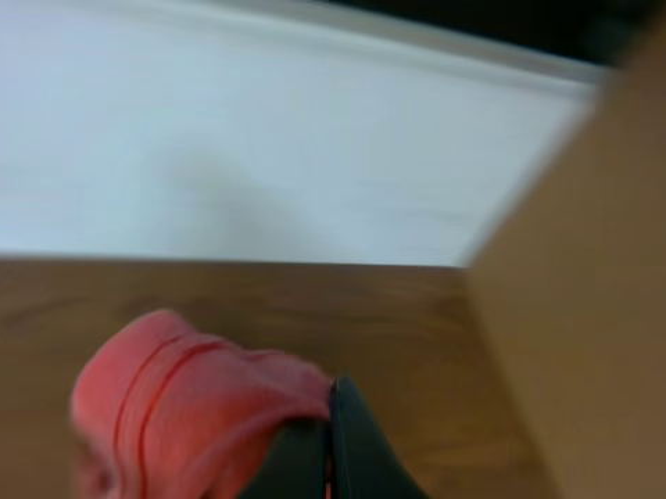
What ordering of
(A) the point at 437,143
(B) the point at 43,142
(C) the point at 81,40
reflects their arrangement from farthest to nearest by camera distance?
(A) the point at 437,143 → (B) the point at 43,142 → (C) the point at 81,40

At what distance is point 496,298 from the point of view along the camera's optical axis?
0.730 meters

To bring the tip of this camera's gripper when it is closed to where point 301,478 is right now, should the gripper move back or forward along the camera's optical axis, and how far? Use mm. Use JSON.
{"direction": "back", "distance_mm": 38}

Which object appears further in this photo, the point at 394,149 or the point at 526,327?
the point at 526,327

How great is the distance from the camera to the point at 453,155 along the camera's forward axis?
61.7 cm

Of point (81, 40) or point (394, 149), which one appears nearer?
point (81, 40)

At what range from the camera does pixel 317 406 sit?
78mm

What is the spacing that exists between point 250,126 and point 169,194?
141mm

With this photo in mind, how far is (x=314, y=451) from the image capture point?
6.4 cm

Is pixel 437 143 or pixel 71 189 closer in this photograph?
pixel 71 189

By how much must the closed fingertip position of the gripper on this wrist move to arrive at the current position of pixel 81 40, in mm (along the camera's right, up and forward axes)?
(-231, 228, 313)

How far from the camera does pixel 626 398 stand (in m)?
0.527

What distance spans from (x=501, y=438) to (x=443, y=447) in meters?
0.096

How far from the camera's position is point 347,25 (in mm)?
466

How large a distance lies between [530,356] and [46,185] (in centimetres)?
67.9

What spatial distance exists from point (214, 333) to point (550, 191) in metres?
0.508

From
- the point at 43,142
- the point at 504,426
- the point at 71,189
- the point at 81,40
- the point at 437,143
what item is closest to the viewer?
the point at 81,40

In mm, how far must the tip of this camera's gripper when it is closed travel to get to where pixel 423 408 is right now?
579

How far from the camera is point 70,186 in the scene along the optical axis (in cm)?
52.2

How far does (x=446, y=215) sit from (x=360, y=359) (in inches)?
10.26

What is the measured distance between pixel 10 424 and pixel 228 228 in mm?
334

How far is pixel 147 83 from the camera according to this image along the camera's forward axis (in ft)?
1.480

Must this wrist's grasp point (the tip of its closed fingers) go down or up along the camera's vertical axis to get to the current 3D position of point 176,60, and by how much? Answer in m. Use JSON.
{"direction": "up", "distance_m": 0.222}

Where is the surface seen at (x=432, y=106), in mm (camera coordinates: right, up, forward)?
(120, 174, 547)

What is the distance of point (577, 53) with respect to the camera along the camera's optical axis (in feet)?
1.875

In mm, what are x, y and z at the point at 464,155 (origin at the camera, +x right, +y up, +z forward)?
(180, 129, 622)

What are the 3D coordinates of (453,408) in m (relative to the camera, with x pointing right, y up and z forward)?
(0.170, -0.225, 0.641)
